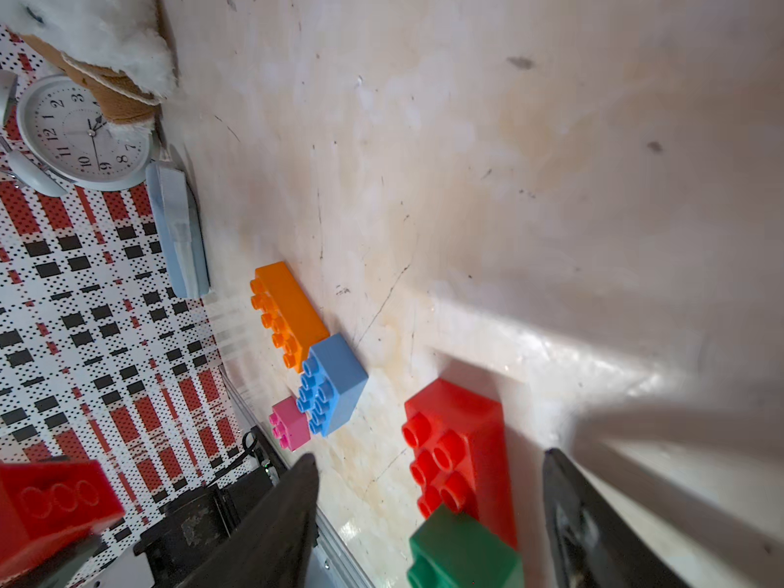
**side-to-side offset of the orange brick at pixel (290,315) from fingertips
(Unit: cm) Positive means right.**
-8.4

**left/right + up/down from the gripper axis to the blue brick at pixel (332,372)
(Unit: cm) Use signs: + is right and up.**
-5.0, -3.1

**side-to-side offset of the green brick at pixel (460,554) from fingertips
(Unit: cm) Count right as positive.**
1.1

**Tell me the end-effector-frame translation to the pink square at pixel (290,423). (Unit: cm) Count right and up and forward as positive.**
-12.1, -14.5, 15.2

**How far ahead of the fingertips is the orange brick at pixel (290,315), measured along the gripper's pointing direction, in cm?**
11.4

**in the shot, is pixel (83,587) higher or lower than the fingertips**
lower

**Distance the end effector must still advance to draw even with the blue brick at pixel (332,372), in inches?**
3.1

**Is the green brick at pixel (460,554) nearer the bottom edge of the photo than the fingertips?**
yes

